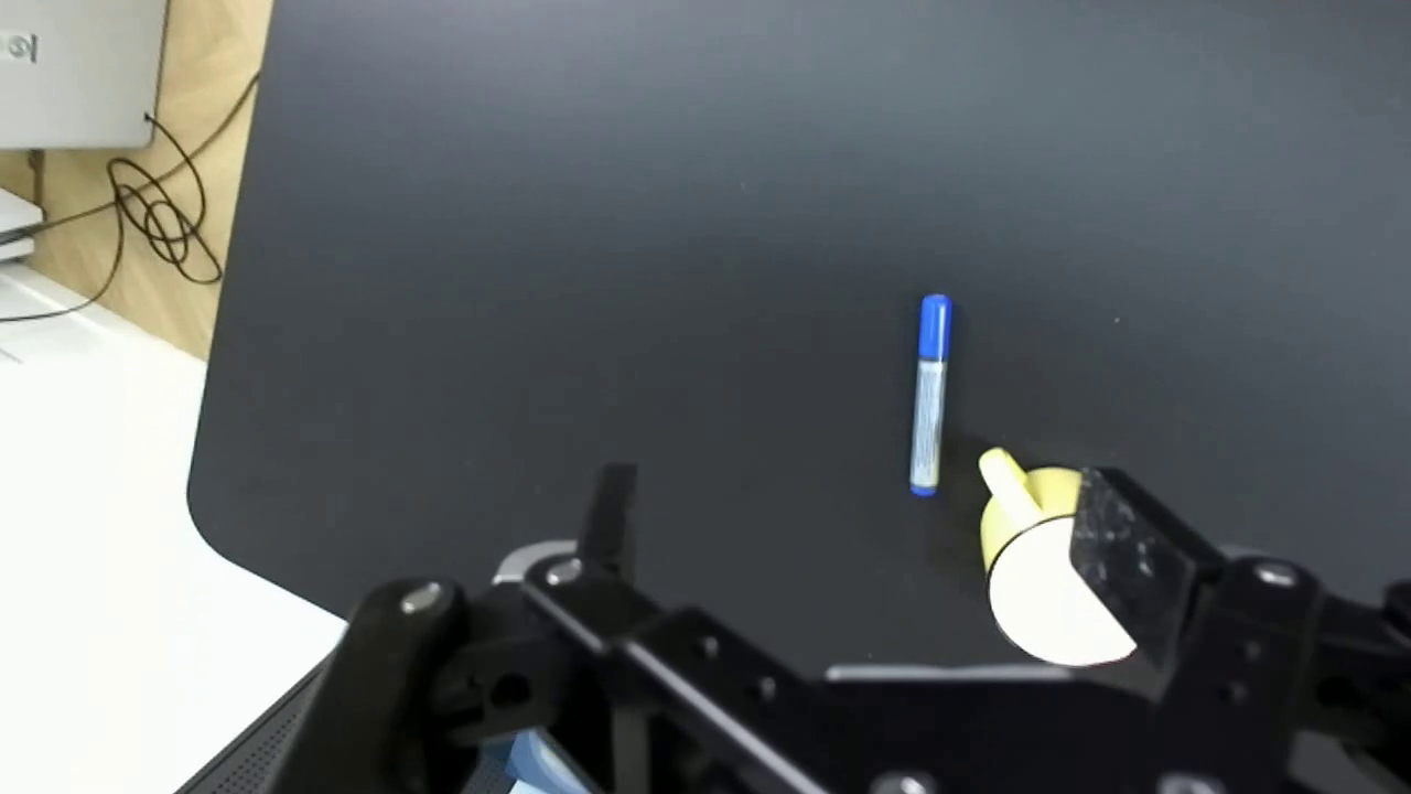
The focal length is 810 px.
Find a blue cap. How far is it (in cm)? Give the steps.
Position in the image: (933, 343)
Opposite edges: (932, 359), (936, 295)
Size in the image = √((936 - 932)² + (359 - 295)²) = 64 px
Actual size ≈ 3.9 cm
Depth = focal length · actual size / size in the image = 810 · 3.9 / 64 = 49.4 cm
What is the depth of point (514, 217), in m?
0.544
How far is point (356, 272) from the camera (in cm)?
58.2
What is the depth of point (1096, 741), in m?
0.086
